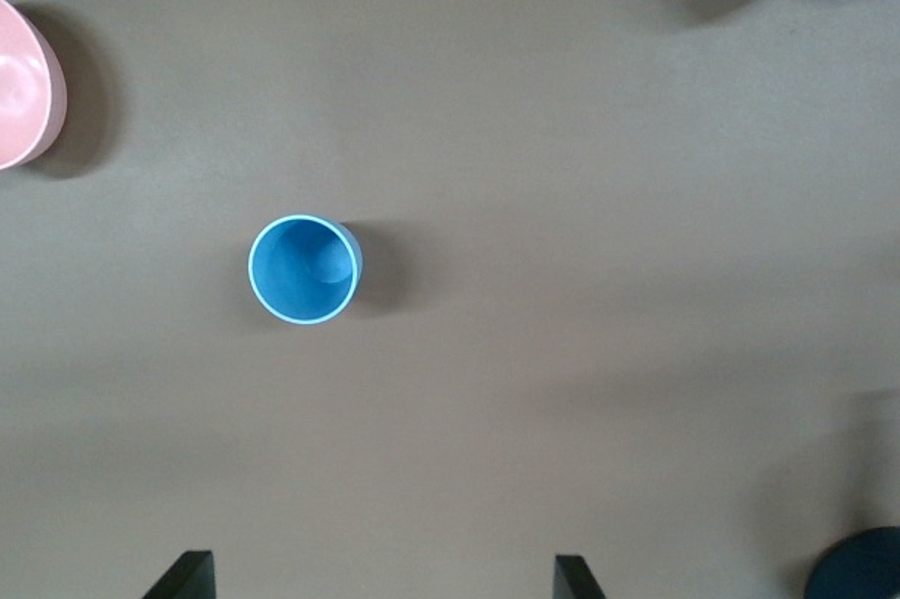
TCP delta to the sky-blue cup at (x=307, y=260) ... 9 centimetres to the left; 11 centimetres up; 36 centimetres forward
